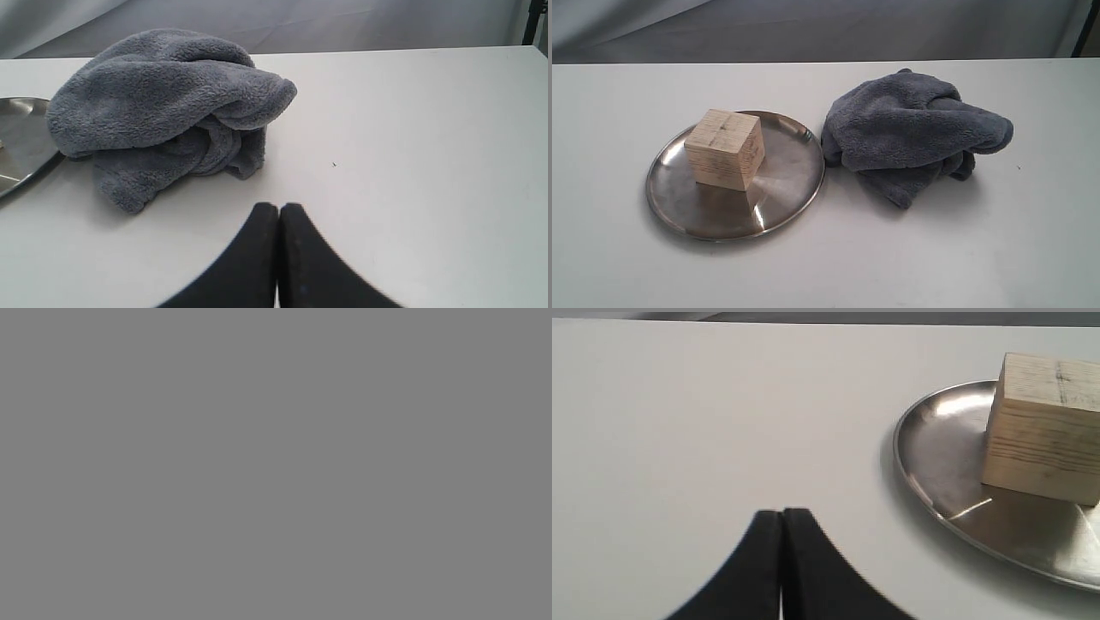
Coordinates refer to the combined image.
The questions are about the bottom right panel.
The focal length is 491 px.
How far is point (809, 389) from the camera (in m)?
0.529
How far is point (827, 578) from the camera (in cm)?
8.3
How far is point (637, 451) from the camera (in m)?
0.449
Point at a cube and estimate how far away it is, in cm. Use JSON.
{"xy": [1041, 428], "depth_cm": 35.2}
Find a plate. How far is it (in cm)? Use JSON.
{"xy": [941, 466], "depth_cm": 40.9}
